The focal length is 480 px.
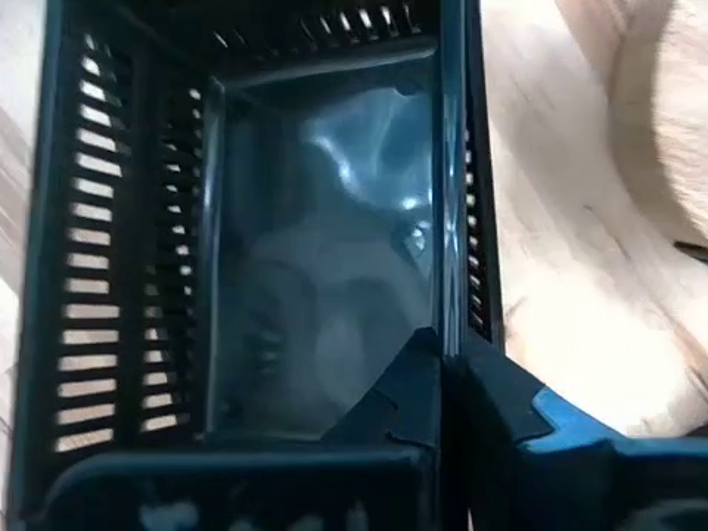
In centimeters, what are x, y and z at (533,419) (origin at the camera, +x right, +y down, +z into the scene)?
(2.4, 2.1, 6.2)

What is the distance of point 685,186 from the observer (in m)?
0.158

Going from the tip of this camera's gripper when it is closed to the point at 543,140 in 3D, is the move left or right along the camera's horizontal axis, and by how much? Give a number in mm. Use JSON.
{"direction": "right", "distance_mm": 58}

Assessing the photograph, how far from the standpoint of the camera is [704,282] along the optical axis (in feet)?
0.633

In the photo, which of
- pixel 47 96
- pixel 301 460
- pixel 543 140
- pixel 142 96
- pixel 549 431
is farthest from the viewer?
pixel 543 140

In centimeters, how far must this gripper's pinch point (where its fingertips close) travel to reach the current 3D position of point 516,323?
11.4

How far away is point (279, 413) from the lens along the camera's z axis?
163 mm

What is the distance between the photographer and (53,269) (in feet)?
0.434

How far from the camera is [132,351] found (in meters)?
0.151

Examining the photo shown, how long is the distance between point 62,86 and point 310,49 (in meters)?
0.076

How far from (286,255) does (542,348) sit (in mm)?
122

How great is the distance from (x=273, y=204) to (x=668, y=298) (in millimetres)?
171

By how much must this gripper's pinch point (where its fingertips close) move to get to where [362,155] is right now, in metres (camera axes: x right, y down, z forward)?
(-0.017, -0.056, 0.055)

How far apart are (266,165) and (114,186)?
0.160ft

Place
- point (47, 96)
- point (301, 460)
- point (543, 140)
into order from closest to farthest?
point (301, 460) → point (47, 96) → point (543, 140)

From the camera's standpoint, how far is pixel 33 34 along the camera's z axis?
8.33 inches

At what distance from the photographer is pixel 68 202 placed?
0.449 ft

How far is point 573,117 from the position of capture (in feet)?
0.618

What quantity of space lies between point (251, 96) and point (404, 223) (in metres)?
0.076

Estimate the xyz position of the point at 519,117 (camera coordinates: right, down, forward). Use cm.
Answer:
(6.8, -6.1, 19.1)

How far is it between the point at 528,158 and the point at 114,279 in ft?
0.520

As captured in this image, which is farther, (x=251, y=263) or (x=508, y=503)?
(x=251, y=263)

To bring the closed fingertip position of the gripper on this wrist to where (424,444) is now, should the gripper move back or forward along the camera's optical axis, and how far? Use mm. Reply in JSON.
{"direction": "back", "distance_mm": 50}

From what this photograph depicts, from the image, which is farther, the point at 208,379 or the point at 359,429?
the point at 208,379

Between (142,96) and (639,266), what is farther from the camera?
(639,266)

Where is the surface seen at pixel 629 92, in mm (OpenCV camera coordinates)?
(104, -65, 171)

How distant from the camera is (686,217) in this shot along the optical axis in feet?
0.530
